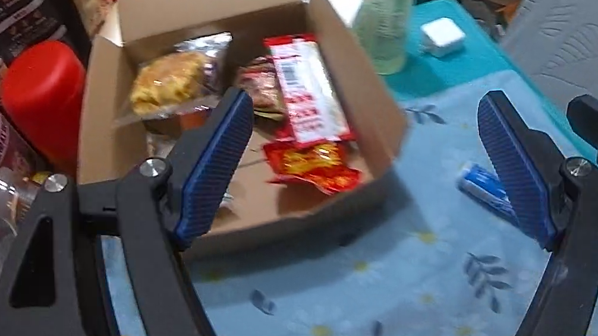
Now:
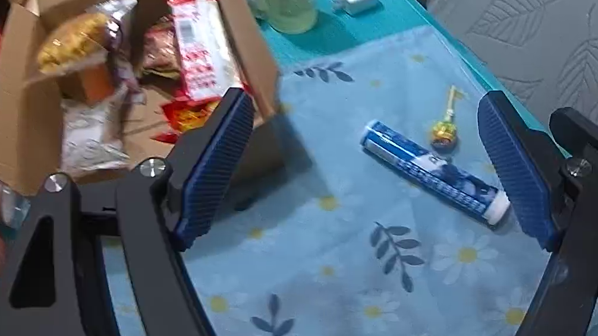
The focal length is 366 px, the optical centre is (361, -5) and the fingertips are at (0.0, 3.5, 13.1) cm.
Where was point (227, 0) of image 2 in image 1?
[331, 44]
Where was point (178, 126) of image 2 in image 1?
[282, 166]
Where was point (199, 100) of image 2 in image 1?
[305, 142]
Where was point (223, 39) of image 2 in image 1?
[326, 82]
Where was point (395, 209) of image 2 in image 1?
[485, 241]
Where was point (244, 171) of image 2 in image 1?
[346, 208]
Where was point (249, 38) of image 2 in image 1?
[369, 90]
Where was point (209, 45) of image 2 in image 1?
[313, 88]
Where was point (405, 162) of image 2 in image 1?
[499, 200]
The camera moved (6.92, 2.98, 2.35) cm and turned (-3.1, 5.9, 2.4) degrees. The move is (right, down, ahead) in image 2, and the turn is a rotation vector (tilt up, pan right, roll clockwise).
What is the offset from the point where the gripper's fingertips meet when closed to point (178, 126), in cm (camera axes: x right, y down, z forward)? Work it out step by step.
Match in image 1: (282, 166)
Lens distortion: too large to triangulate
Estimated depth ~ 30.0 cm
Right of the camera ~ -17.4 cm
Down from the camera ~ 12.4 cm
From the fingertips = (right, down, depth) - fingertips = (-17.4, 12.4, 30.0) - (0.0, 3.5, 13.1) = (-17.4, 8.9, 16.9) cm
Between the fingers? no
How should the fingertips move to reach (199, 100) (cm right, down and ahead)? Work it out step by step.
Match in image 1: (305, 142)
Lens distortion: too large to triangulate
Estimated depth ~ 30.7 cm
Right of the camera ~ -15.1 cm
Down from the camera ~ 9.7 cm
From the fingertips = (right, down, depth) - fingertips = (-15.1, 9.7, 30.7) - (0.0, 3.5, 13.1) = (-15.1, 6.2, 17.6) cm
Between the fingers? no
